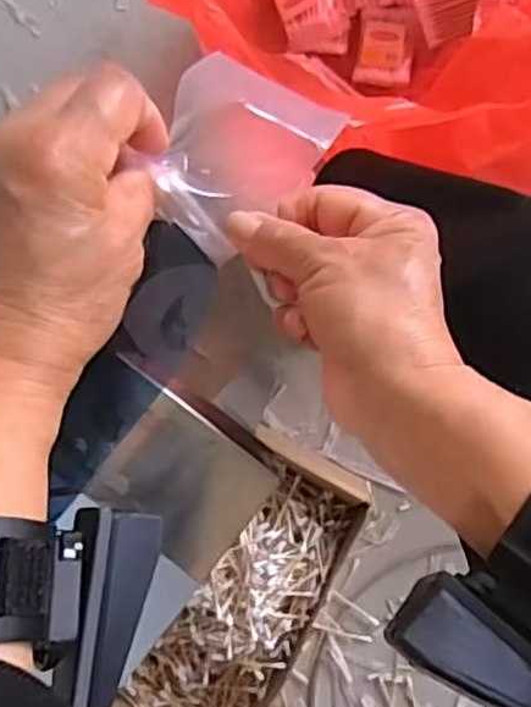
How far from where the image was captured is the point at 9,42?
0.78 meters

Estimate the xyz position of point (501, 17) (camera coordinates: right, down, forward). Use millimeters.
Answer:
(167, -238, 525)

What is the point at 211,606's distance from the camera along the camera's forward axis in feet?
2.38

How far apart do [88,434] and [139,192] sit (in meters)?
0.11

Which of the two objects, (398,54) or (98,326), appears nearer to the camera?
(98,326)

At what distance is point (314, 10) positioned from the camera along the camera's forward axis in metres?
0.72

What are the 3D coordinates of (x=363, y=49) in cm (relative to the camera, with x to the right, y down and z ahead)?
(9.7, -30.0, 74.3)

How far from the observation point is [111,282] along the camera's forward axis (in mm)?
283

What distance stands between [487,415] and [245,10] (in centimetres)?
60.7

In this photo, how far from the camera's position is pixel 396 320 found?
269 mm

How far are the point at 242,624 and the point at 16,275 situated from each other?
55.0cm

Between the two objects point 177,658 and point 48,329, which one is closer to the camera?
point 48,329

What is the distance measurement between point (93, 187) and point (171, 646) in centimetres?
61.6

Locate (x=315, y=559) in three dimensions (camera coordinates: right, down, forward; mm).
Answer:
(50, 199, 745)

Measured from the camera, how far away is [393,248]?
28.6 cm

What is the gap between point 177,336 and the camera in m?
0.33

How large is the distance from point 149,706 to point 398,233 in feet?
2.19

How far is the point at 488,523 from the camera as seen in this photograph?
0.26 m

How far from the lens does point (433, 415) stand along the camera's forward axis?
25.9cm

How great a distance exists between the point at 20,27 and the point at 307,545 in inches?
22.92

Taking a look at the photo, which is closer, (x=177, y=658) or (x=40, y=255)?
(x=40, y=255)
